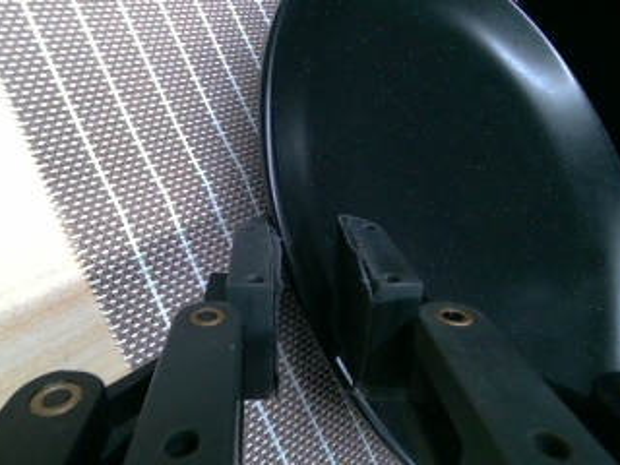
is point x=130, y=30 nearer to camera compared to point x=245, y=43
yep
Between point x=341, y=291 and point x=535, y=123, what's the distance? Report lengths in inches.
6.5 in
What's the depth to point x=535, y=123? Report lengths in inches.
8.2 in
What is the depth value of the placemat seen at x=150, y=146? Report lengths in inches.
4.4 in
Tell me how far into the scene point x=250, y=427 sits, measured from the camera. Report lengths in inches.
4.3 in
What is the distance between the placemat seen at x=150, y=146 and point x=429, y=338, measured point to point? Report lengths in inches.
3.4 in
What's nearer the camera in this picture, point x=425, y=126 or point x=341, y=291?
point x=341, y=291
